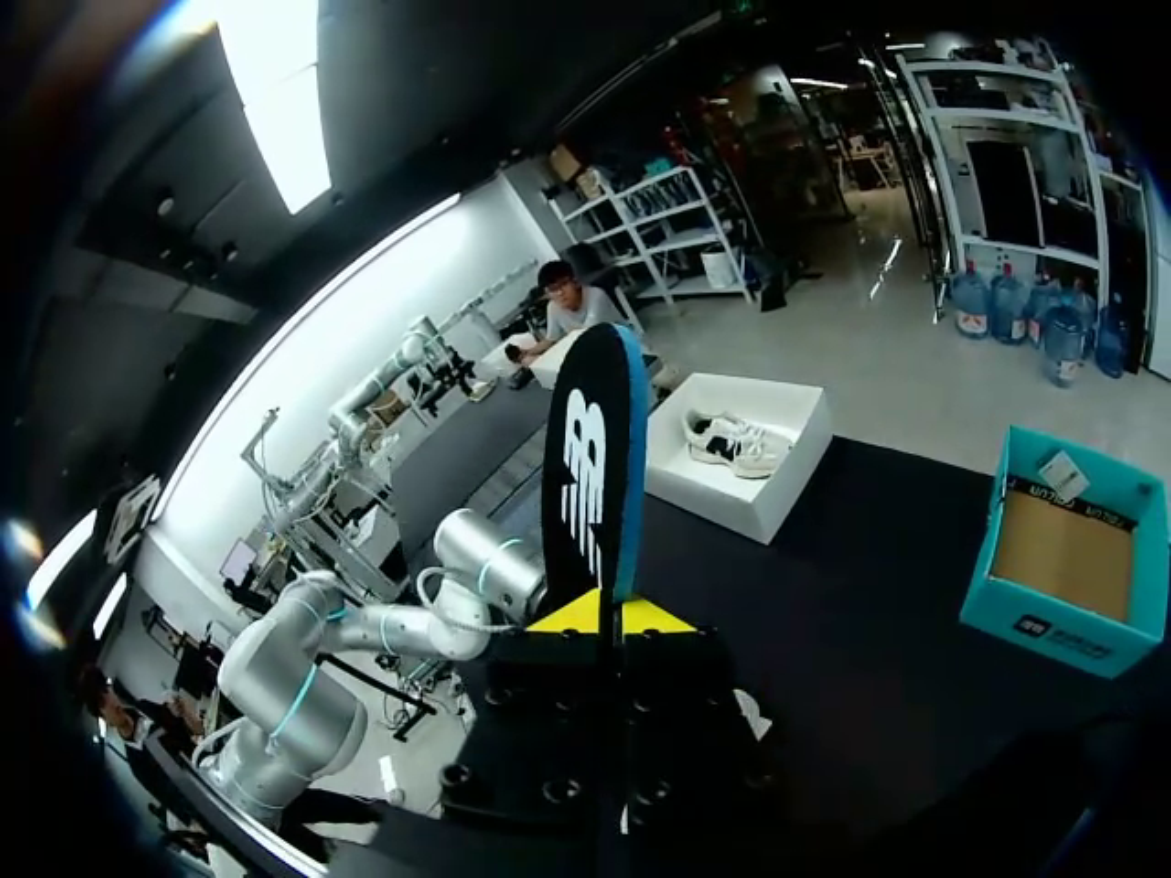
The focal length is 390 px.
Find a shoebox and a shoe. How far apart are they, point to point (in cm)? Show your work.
Shoebox: pixel (751, 507), depth ≈ 60.5 cm
Shoe: pixel (729, 439), depth ≈ 82.4 cm
Gap across the image ≈ 12.1 cm
Depth gap = 82.4 - 60.5 = 21.9 cm
Total distance = √(gap across the image² + depth gap²) = √(12.1² + 21.9²) = 25.0 cm
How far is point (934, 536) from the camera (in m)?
0.48
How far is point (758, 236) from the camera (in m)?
3.01
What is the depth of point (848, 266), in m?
2.97
